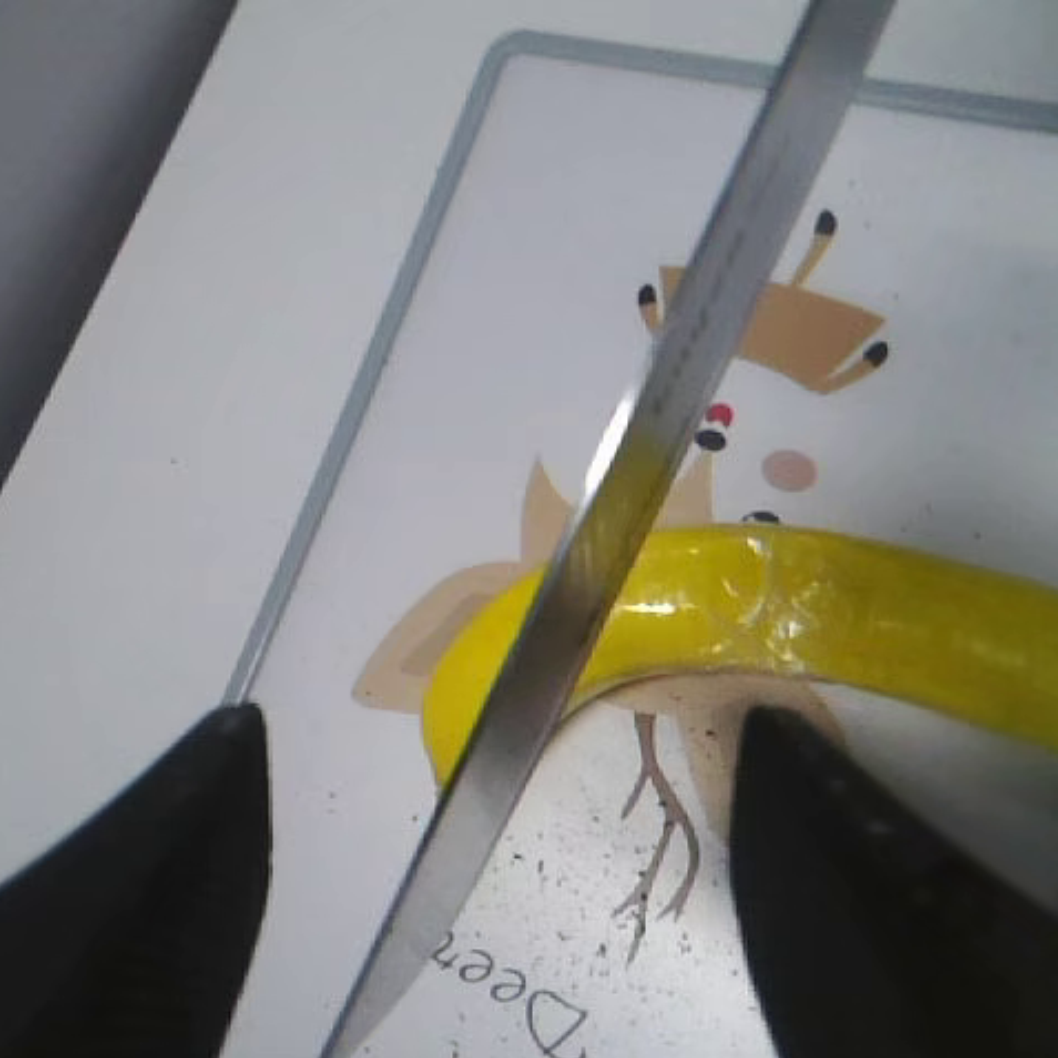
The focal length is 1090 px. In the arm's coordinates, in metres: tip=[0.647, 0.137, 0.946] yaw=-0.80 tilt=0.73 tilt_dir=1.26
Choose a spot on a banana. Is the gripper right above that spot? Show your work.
Banana: at (894, 624)
Where the gripper would land: (753, 806)
Error right in the image ≈ 0.037 m
Error up in the image ≈ 0.038 m
Image right, in the arm's axes = (cos(yaw), sin(yaw)) = (cos(-0.80), sin(-0.80)) = (0.697, -0.717)
Image up, in the arm's axes = (-sin(yaw), cos(yaw)) = (0.717, 0.697)
Move = error right × image right + error up × image up = 0.037 × (0.697, -0.717) + 0.038 × (0.717, 0.697) = (0.053, 0.000) m
Target = tip + move = (0.647, 0.137) + (0.053, 0.000) = (0.700, 0.137) m
Length of the move = √(0.053² + 0.000²) = 0.053 m
Lined up (within 0.02 m)? 0.053 ≥ 0.02, so no
